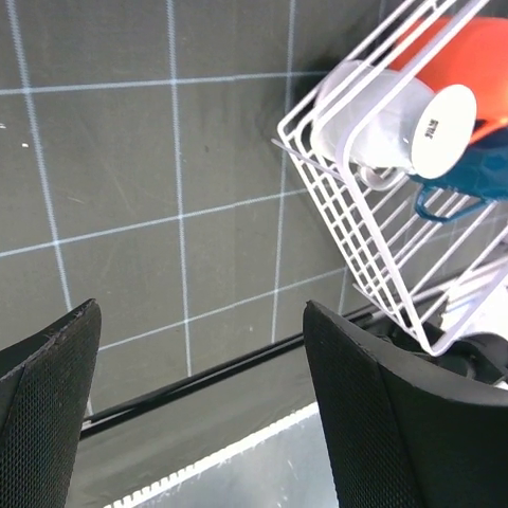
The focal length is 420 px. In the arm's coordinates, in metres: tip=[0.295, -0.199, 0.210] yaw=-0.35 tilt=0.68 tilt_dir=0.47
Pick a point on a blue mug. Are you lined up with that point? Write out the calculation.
Blue mug: at (504, 166)
Where the gripper would land, going straight down: (73, 190)
Offset right in the picture ≈ 0.337 m
Offset up in the picture ≈ 0.009 m
Picture right, in the arm's axes = (cos(yaw), sin(yaw)) = (cos(-0.35), sin(-0.35)) = (0.939, -0.343)
Picture up, in the arm's axes = (-sin(yaw), cos(yaw)) = (0.343, 0.939)
Move = offset right · picture right + offset up · picture up = 0.337 · (0.939, -0.343) + 0.009 · (0.343, 0.939) = (0.320, -0.107) m
New position = tip + move = (0.295, -0.199) + (0.320, -0.107) = (0.615, -0.306) m
Distance to move = √(0.320² + (-0.107)²) = 0.337 m
Lined up (within 0.02 m)? 0.337 ≥ 0.02, so no
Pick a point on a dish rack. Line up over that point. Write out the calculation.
Dish rack: at (377, 237)
Where the gripper would land, going straight down: (73, 190)
Offset right in the picture ≈ 0.201 m
Offset up in the picture ≈ -0.036 m
Picture right, in the arm's axes = (cos(yaw), sin(yaw)) = (cos(-0.35), sin(-0.35)) = (0.939, -0.343)
Picture up, in the arm's axes = (-sin(yaw), cos(yaw)) = (0.343, 0.939)
Move = offset right · picture right + offset up · picture up = 0.201 · (0.939, -0.343) + (-0.036) · (0.343, 0.939) = (0.176, -0.103) m
New position = tip + move = (0.295, -0.199) + (0.176, -0.103) = (0.471, -0.302) m
Distance to move = √(0.176² + (-0.103)²) = 0.204 m
Lined up already (within 0.02 m)? 0.204 ≥ 0.02, so no
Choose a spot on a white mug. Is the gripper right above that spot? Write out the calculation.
White mug: at (419, 134)
Where the gripper would land, going straight down: (73, 190)
Offset right in the picture ≈ 0.213 m
Offset up in the picture ≈ 0.041 m
Picture right, in the arm's axes = (cos(yaw), sin(yaw)) = (cos(-0.35), sin(-0.35)) = (0.939, -0.343)
Picture up, in the arm's axes = (-sin(yaw), cos(yaw)) = (0.343, 0.939)
Move = offset right · picture right + offset up · picture up = 0.213 · (0.939, -0.343) + 0.041 · (0.343, 0.939) = (0.214, -0.035) m
New position = tip + move = (0.295, -0.199) + (0.214, -0.035) = (0.509, -0.234) m
Distance to move = √(0.214² + (-0.035)²) = 0.217 m
Lined up (within 0.02 m)? 0.217 ≥ 0.02, so no
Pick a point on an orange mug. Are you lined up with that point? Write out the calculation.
Orange mug: at (497, 57)
Where the gripper would land, going straight down: (73, 190)
Offset right in the picture ≈ 0.291 m
Offset up in the picture ≈ 0.093 m
Picture right, in the arm's axes = (cos(yaw), sin(yaw)) = (cos(-0.35), sin(-0.35)) = (0.939, -0.343)
Picture up, in the arm's axes = (-sin(yaw), cos(yaw)) = (0.343, 0.939)
Move = offset right · picture right + offset up · picture up = 0.291 · (0.939, -0.343) + 0.093 · (0.343, 0.939) = (0.305, -0.012) m
New position = tip + move = (0.295, -0.199) + (0.305, -0.012) = (0.600, -0.211) m
Distance to move = √(0.305² + (-0.012)²) = 0.305 m
Lined up (within 0.02 m)? 0.305 ≥ 0.02, so no
